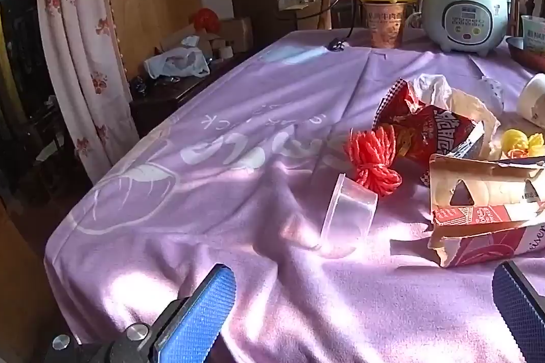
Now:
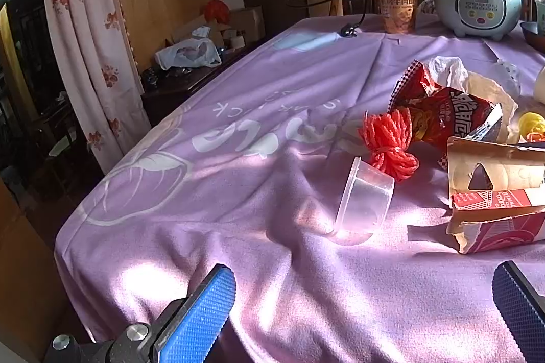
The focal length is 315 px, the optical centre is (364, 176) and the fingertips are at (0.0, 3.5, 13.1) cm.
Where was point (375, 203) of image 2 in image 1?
[358, 218]
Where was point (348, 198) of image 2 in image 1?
[333, 213]
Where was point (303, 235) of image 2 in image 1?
[289, 249]
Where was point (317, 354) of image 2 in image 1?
[303, 362]
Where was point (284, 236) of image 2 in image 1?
[270, 249]
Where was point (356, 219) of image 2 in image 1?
[341, 234]
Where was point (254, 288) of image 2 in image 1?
[241, 299]
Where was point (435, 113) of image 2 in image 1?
[418, 130]
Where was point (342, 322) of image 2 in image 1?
[327, 333]
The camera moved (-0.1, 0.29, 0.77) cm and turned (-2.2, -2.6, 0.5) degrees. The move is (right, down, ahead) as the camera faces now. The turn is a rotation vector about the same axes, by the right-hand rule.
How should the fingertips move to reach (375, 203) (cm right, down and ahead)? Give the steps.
Match in image 1: (358, 218)
Lens distortion: small
Corrected for the turn = (358, 218) rotated by (2.2, 2.6, -0.5) degrees = (373, 206)
Shift in y = 206 - 203 = 3 px, too small to triangulate
Depth ≈ 20.5 cm
Right of the camera = (x - centre x) × depth / focal length = (375 - 364) × 20.5 / 315 = 0.7 cm
Down from the camera = (y - centre y) × depth / focal length = (203 - 176) × 20.5 / 315 = 1.8 cm
From the fingertips = (right, down, depth) - fingertips = (0.7, 1.8, 20.5) - (0.0, 3.5, 13.1) = (0.7, -1.7, 7.4) cm
Between the fingers? no
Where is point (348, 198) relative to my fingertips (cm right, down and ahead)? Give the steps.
Match in image 1: (333, 213)
Lens distortion: small
Corrected for the turn = (333, 213) rotated by (2.2, 2.6, -0.5) degrees = (348, 201)
Shift in y = 201 - 198 = 3 px, too small to triangulate
Depth ≈ 20.0 cm
Right of the camera = (x - centre x) × depth / focal length = (348 - 364) × 20.0 / 315 = -1.0 cm
Down from the camera = (y - centre y) × depth / focal length = (198 - 176) × 20.0 / 315 = 1.4 cm
From the fingertips = (right, down, depth) - fingertips = (-1.0, 1.4, 20.0) - (0.0, 3.5, 13.1) = (-1.0, -2.1, 6.9) cm
Between the fingers? no
